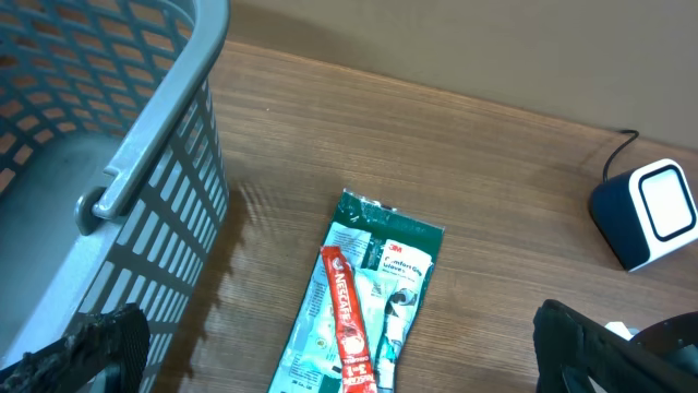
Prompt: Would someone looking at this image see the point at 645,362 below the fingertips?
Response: Yes.

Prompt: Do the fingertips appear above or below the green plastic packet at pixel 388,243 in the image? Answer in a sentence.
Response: In the image, the fingertips are below the green plastic packet at pixel 388,243.

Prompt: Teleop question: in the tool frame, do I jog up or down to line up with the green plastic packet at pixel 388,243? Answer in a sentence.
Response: For pointing at the green plastic packet at pixel 388,243, the required vertical shift in gripper coordinates is down.

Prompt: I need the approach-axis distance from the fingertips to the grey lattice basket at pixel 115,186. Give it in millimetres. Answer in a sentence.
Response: Looking down the gripper's axis, the fingertips are behind the grey lattice basket at pixel 115,186 by 66 millimetres.

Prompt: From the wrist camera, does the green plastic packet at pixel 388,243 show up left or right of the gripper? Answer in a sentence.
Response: In this image, the green plastic packet at pixel 388,243 sits on the gripper's right.

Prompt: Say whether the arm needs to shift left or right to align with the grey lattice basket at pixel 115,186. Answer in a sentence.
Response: With respect to the fingers, the grey lattice basket at pixel 115,186 is located on the left.

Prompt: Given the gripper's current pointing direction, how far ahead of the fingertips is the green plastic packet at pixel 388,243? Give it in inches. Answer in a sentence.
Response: Ignoring sideways offset, the green plastic packet at pixel 388,243 is ahead of the fingertips along the gripper's axis by 11.5 inches.

